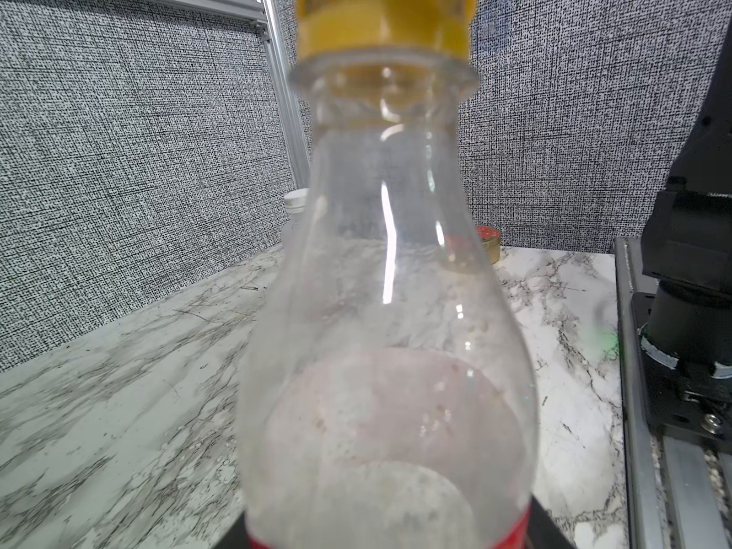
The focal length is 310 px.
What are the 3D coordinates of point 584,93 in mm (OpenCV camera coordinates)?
(340, -263, 453)

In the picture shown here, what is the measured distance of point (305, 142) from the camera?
774mm

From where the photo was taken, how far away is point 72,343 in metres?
0.499

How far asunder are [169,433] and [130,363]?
0.565 ft

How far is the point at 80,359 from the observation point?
0.452 meters

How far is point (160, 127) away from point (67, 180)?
0.539 feet

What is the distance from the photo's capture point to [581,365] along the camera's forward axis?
27.8 cm

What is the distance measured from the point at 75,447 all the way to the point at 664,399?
52.1 cm

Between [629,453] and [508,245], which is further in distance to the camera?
[508,245]

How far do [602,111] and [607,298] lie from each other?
286 millimetres

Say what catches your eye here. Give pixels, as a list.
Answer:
- red tin [486,242]
- tall bottle [383,332]
- orange-yellow cap [383,28]

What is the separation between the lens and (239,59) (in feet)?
2.209

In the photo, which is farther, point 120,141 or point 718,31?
point 120,141

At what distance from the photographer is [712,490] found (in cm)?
17.5

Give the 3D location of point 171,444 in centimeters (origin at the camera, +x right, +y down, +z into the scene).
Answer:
(-17.4, 14.5, 29.1)

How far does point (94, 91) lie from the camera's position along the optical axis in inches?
20.71

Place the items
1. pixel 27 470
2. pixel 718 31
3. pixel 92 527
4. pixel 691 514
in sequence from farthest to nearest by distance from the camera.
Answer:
pixel 718 31 → pixel 27 470 → pixel 92 527 → pixel 691 514

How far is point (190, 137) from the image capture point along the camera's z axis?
0.628m
